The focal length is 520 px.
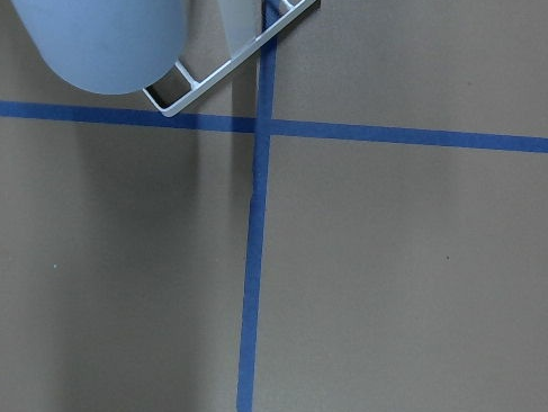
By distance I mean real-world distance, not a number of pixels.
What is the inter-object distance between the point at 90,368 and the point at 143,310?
1.95 inches

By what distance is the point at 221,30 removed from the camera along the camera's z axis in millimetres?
344

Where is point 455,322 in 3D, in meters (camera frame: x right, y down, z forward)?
(0.119, 0.076, 0.333)

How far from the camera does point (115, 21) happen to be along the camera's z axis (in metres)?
0.220

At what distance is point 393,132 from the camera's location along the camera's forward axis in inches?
13.39

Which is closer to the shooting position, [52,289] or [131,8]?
[131,8]

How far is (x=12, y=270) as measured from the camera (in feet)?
1.100

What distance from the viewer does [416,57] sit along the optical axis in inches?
13.50

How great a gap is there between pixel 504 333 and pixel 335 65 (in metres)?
0.208

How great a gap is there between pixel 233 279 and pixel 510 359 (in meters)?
0.189

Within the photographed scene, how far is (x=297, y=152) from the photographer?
0.340 metres

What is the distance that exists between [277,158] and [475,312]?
16.5 cm

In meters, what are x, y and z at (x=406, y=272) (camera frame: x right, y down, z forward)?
(0.087, 0.044, 0.335)

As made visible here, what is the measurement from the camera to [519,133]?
340mm

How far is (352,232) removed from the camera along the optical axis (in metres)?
0.336

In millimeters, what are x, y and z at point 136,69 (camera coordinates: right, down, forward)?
(-67, -67, 259)

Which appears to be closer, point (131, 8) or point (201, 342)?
point (131, 8)

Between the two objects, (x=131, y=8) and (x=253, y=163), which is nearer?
(x=131, y=8)

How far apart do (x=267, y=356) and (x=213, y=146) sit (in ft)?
0.458

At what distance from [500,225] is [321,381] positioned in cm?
15.6

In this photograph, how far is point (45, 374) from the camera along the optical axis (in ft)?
1.087
